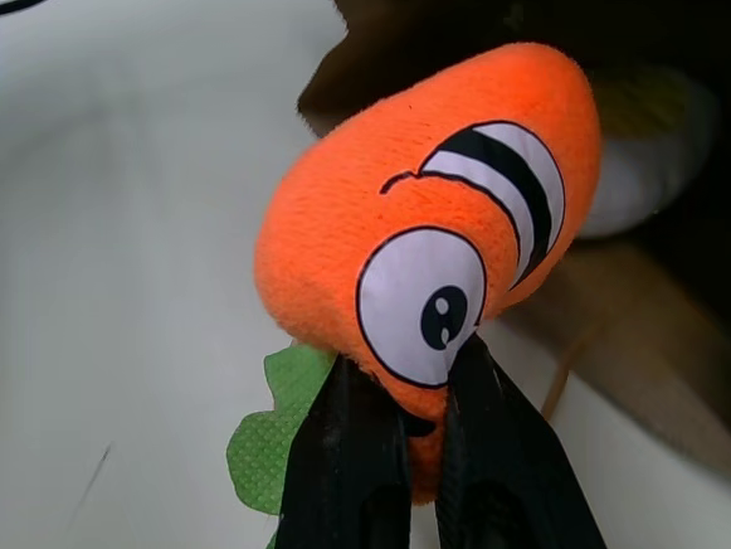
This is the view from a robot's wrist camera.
### How far away does pixel (303, 290) sit from the point where this was shot in cm? Answer in JSON.
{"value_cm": 7.2}

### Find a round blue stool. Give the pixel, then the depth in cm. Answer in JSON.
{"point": null, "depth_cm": null}

### What distance separates pixel (378, 249) from the camera in cm? Answer in JSON.
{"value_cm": 6.9}

### Which object, the carrot toy at (425, 229) or pixel (52, 373), has more distance to the camera? Answer in JSON.
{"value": "pixel (52, 373)"}

